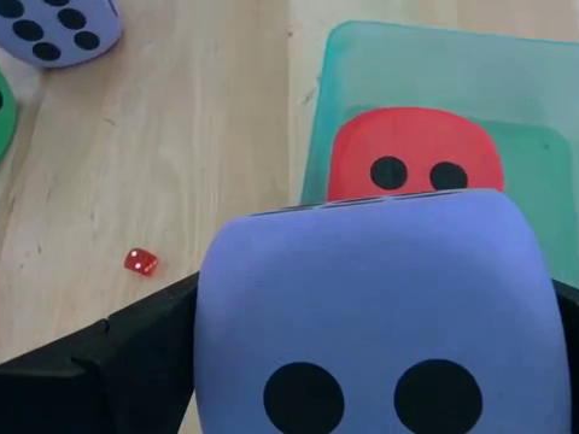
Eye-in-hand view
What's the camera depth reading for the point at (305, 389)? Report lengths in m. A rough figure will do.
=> About 0.08 m.
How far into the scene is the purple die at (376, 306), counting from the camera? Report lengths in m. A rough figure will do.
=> About 0.07 m.
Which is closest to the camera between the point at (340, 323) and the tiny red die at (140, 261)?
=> The point at (340, 323).
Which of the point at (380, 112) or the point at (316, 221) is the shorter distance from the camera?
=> The point at (316, 221).
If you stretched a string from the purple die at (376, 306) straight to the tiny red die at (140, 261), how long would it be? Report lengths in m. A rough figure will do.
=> About 0.21 m.
